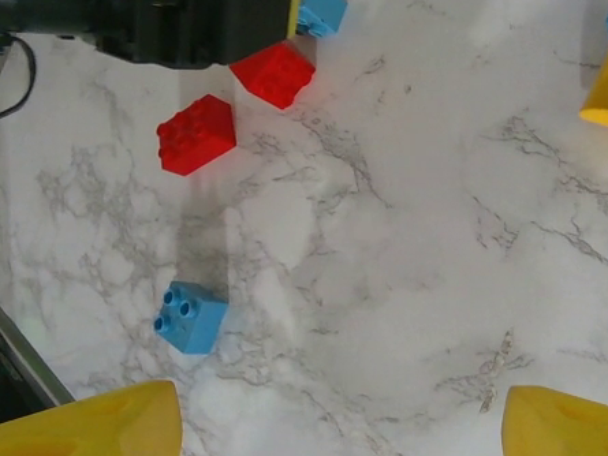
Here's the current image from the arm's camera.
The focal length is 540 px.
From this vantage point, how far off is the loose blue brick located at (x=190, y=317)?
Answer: 30 centimetres
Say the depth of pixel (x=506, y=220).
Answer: 22 centimetres
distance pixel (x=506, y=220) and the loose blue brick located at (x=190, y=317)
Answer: 18 centimetres
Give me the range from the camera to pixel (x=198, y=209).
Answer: 34 centimetres
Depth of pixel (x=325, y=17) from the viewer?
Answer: 29 centimetres
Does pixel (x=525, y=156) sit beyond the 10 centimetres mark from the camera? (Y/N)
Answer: Y
